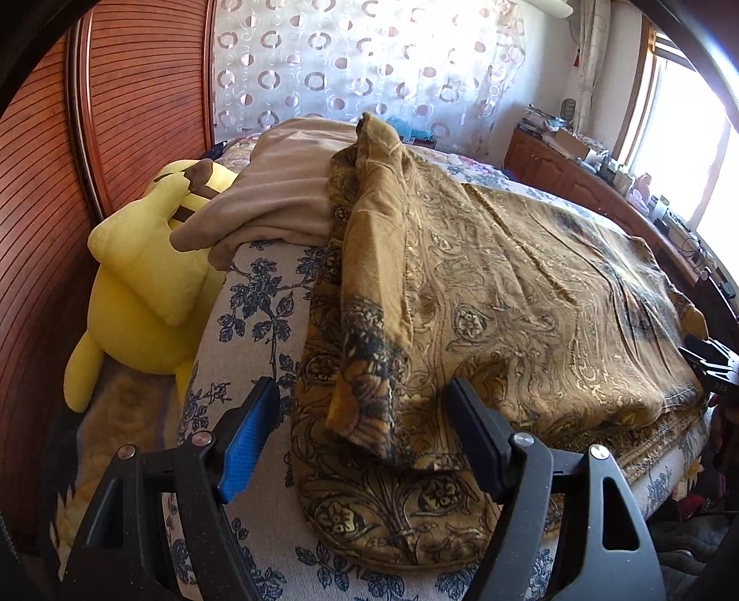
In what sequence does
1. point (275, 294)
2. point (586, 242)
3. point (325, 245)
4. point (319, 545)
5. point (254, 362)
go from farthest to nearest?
point (586, 242) → point (325, 245) → point (275, 294) → point (254, 362) → point (319, 545)

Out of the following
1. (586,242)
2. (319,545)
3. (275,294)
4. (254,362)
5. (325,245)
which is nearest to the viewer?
(319,545)

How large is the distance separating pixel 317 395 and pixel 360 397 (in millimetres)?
30

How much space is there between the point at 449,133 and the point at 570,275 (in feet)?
6.498

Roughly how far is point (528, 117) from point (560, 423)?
7.624ft

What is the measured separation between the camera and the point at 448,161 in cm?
115.6

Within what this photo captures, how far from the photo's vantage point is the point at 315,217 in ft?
0.581

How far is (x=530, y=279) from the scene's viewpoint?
0.558ft

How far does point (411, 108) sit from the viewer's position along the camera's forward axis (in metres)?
1.563

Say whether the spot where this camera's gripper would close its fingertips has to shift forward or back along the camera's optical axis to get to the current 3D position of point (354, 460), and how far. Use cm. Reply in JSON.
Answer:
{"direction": "back", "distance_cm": 3.4}

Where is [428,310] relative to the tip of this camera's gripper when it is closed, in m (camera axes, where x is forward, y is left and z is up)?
(0.004, -0.032, 0.035)

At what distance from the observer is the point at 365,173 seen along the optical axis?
165 mm

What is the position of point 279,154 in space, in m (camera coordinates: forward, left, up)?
(0.221, 0.074, 0.140)

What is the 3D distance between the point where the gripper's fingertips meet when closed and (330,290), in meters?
0.049

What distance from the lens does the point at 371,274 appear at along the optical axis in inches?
4.35

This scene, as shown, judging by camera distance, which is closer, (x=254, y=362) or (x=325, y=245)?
(x=254, y=362)

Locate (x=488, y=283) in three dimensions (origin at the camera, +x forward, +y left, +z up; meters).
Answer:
(0.157, -0.075, 0.016)

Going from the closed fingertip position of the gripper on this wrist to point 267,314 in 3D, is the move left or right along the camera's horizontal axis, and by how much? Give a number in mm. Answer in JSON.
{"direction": "left", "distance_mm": 48}

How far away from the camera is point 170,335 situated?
0.247 m

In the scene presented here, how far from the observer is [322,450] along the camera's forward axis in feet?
0.317

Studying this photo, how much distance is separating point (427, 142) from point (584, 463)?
194.6 cm

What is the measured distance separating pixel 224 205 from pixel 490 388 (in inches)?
7.76

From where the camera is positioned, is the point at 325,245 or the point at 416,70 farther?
the point at 416,70

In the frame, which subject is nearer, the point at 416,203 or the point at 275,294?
the point at 275,294

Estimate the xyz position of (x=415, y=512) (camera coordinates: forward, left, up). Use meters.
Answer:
(0.086, -0.020, -0.075)

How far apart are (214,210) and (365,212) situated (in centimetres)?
11.6

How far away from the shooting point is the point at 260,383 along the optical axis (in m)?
0.101
